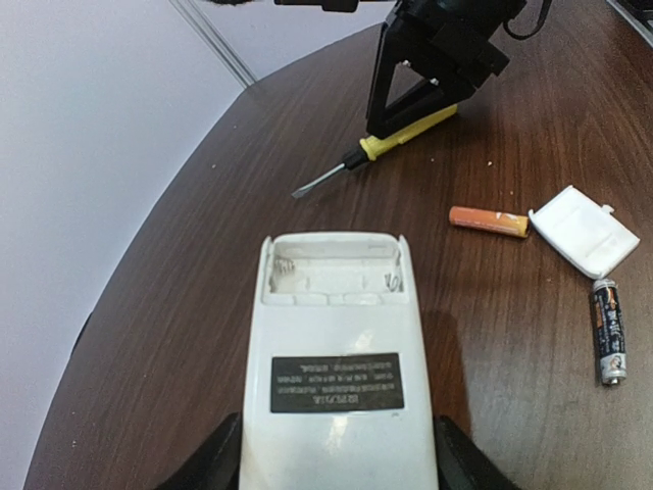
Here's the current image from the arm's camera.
> What is the distance between the camera and the cover near 584,232?
Approx. 13.1 cm
> Compare the depth of the point at 395,314 and the point at 299,250; which is closer to the camera?
The point at 395,314
> Order the point at 342,74 and the point at 306,62 by distance to the camera: which is closest?
The point at 342,74
> For this image, is the camera closer to the point at 83,143 or not, when compared with the point at 442,157? Write 1 for yes and 0 for no.
0
